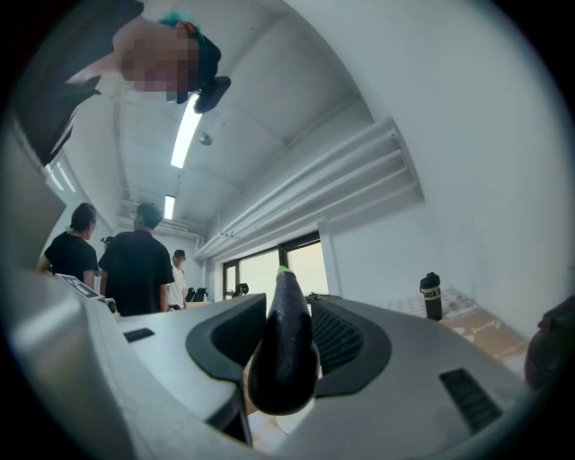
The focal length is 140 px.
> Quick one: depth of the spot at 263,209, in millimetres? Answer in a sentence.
Along the camera's viewing axis, the spot at 263,209 is 1633 millimetres out.
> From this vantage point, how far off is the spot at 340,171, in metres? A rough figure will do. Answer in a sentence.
Measured from the camera, the spot at 340,171 is 1.08 metres away.
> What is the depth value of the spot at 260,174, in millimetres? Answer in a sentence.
From where the picture was taken, the spot at 260,174 is about 2477 millimetres away.
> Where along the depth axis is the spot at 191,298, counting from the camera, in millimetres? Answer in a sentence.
The spot at 191,298 sits 3094 millimetres from the camera.
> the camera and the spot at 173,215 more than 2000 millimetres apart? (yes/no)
Yes.
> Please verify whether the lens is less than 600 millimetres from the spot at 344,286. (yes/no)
No.
